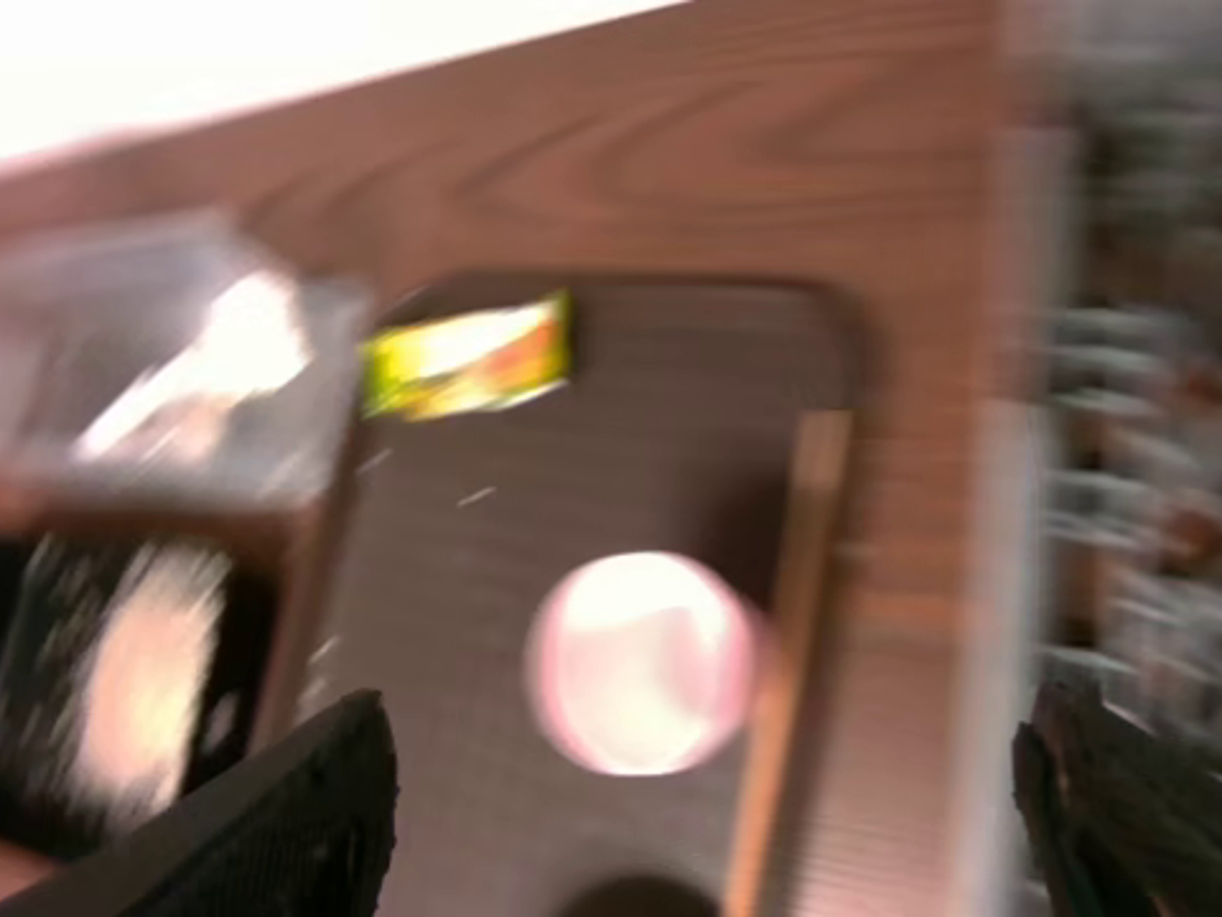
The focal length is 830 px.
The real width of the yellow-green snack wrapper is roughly 2 inches.
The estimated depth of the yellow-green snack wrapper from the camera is 18 inches.
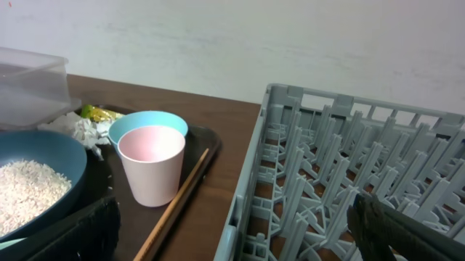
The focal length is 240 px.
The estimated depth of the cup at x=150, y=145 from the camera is 12 inches.
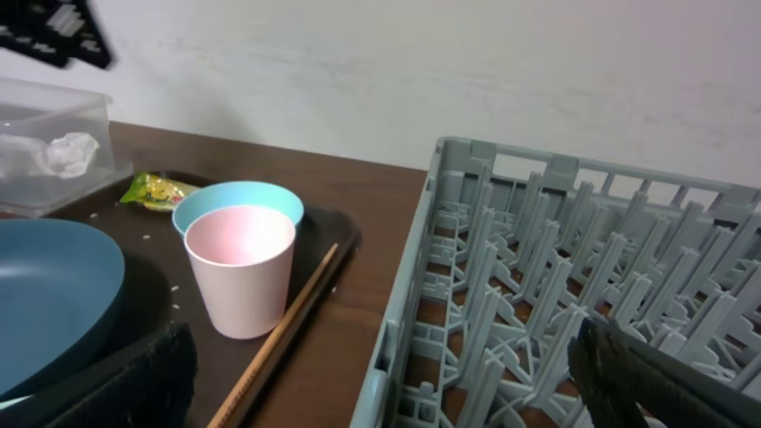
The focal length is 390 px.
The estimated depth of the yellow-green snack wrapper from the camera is 18 inches.
